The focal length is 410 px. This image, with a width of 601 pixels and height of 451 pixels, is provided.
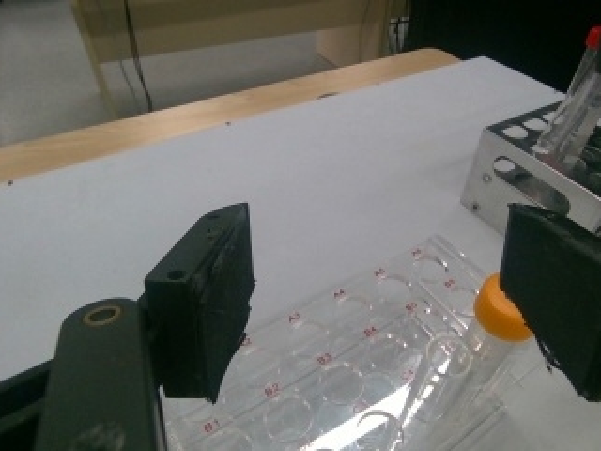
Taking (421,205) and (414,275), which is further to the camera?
(421,205)

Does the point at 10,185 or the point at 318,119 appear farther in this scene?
the point at 318,119

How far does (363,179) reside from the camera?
0.37m

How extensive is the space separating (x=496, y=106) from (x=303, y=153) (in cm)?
25.1

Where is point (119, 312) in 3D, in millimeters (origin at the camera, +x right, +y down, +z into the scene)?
(-31, 15, 73)

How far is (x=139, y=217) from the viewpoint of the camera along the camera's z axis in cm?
33.7

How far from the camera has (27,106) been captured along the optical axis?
1.89 meters

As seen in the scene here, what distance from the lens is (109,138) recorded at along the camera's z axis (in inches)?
18.04

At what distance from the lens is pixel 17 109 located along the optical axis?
1865mm

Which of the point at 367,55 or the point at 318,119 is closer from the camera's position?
the point at 318,119

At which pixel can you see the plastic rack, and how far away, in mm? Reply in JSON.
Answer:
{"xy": [352, 367], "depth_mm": 164}

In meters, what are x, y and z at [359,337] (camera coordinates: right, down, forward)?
(0.026, 0.048, 0.174)

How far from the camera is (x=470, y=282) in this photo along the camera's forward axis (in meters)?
0.19

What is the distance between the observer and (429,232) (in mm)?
318

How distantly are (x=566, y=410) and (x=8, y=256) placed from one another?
0.38 meters

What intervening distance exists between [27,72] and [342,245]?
7.992 feet

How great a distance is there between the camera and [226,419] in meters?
0.15

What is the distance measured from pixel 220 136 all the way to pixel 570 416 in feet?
1.20
